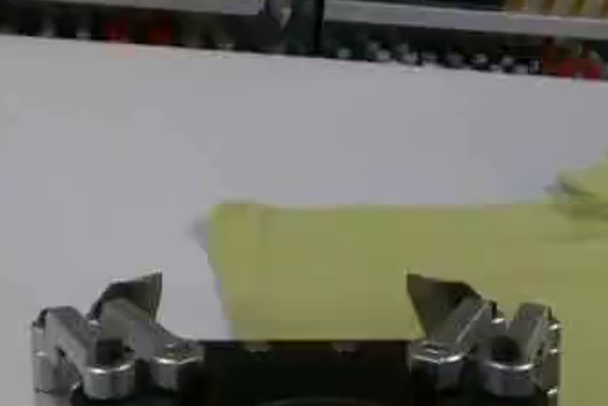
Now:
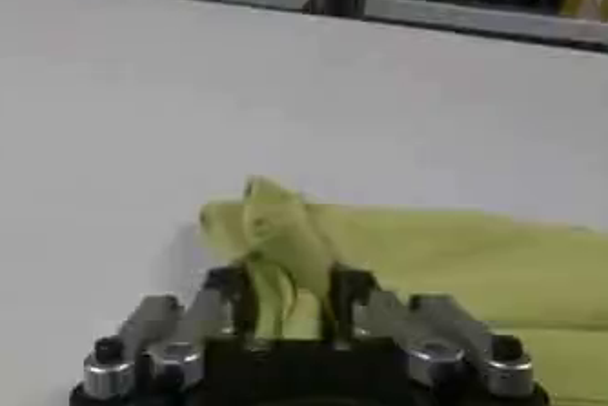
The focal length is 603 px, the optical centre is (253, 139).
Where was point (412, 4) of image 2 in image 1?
[366, 6]
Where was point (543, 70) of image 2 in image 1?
[525, 108]
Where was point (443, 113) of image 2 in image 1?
[455, 185]
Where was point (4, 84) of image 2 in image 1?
[19, 207]
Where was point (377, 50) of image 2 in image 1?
[371, 101]
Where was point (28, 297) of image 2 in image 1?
out of view
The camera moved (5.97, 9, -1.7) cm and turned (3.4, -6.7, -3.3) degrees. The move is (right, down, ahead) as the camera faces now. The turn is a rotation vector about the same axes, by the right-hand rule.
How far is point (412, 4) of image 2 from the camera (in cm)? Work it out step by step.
Match in image 1: (366, 6)
Lens distortion: small
With the camera's turn undone = (366, 6) rotated by (-3.4, 6.7, 3.3) degrees = (446, 49)
Parallax in y = 49 - 4 = 45 px
Pixels from centre = 49 - 139 = -90 px
Depth = (focal length * move down - pixels from centre * move ahead) / parallax = (603 * 9 - (-90) * (-1.7)) / 45 = (5427 - 153) / 45 = 5274 / 45 = 117.2 cm
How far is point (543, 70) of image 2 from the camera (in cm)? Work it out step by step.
Match in image 1: (525, 108)
Lens distortion: small
With the camera's turn undone = (525, 108) rotated by (-3.4, 6.7, 3.3) degrees = (615, 162)
Parallax in y = 162 - 70 = 92 px
Pixels from centre = 162 - 139 = 23 px
Depth = (focal length * move down - pixels from centre * move ahead) / parallax = (603 * 9 - 23 * (-1.7)) / 92 = (5427 - (-39.1)) / 92 = 5466.1 / 92 = 59.4 cm
